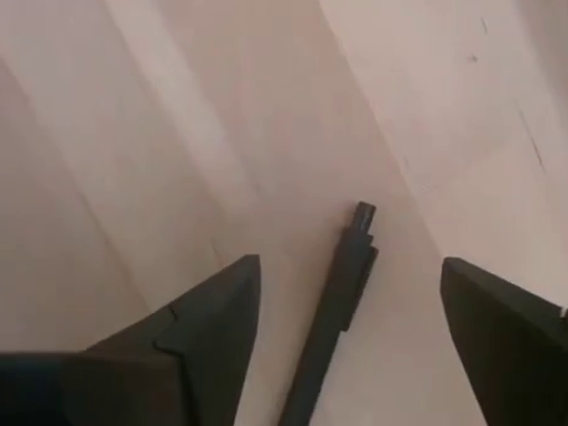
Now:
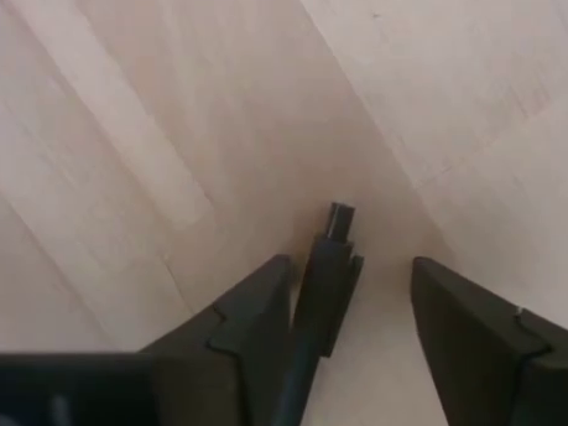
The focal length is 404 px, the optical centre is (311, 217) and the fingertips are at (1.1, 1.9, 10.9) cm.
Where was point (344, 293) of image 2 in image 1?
[362, 277]
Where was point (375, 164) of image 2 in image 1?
[387, 176]
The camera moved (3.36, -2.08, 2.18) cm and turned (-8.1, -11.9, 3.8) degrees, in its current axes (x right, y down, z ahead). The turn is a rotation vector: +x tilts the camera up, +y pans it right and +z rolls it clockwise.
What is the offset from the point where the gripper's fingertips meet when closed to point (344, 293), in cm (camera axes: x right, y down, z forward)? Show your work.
In image 1: (362, 277)
Lens distortion: small
With the camera's turn undone = (362, 277) rotated by (8.1, 11.9, -3.8) degrees = (452, 214)
Parallax in x = 452 - 344 = 108 px
Pixels from centre = 452 - 311 = 141 px
Depth = (focal length * move right - pixels from centre * move ahead) / parallax = (404 * 3.36 - 141 * 2.18) / 108 = (1357.44 - 307.38) / 108 = 1050.06 / 108 = 9.7 cm
Right of the camera = (x - centre x) * depth / focal length = (344 - 311) * 9.7 / 404 = 0.8 cm
Down from the camera = (y - centre y) * depth / focal length = (293 - 217) * 9.7 / 404 = 1.8 cm
From the fingertips = (right, down, depth) - fingertips = (0.8, 1.8, 9.7) - (1.1, 1.9, 10.9) = (-0.3, -0.1, -1.2) cm
Between the fingers? yes
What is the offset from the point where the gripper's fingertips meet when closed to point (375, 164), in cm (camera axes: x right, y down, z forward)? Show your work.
In image 1: (387, 176)
Lens distortion: small
With the camera's turn undone = (387, 176) rotated by (8.1, 11.9, -3.8) degrees = (477, 104)
Parallax in x = 477 - 375 = 102 px
Pixels from centre = 477 - 311 = 166 px
Depth = (focal length * move right - pixels from centre * move ahead) / parallax = (404 * 3.36 - 166 * 2.18) / 102 = (1357.44 - 361.88) / 102 = 995.56 / 102 = 9.8 cm
Right of the camera = (x - centre x) * depth / focal length = (375 - 311) * 9.8 / 404 = 1.6 cm
Down from the camera = (y - centre y) * depth / focal length = (164 - 217) * 9.8 / 404 = -1.3 cm
From the fingertips = (right, down, depth) - fingertips = (1.6, -1.3, 9.8) - (1.1, 1.9, 10.9) = (0.5, -3.2, -1.1) cm
Between the fingers? no
